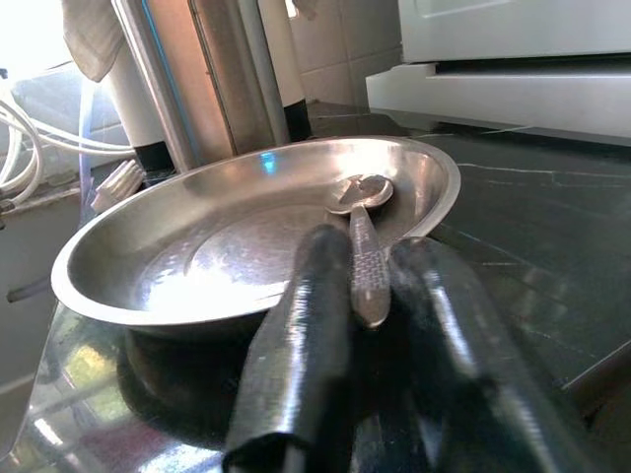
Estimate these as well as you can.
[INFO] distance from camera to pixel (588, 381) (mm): 115
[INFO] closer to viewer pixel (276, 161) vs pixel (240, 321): pixel (240, 321)
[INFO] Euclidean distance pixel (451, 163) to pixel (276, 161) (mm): 137
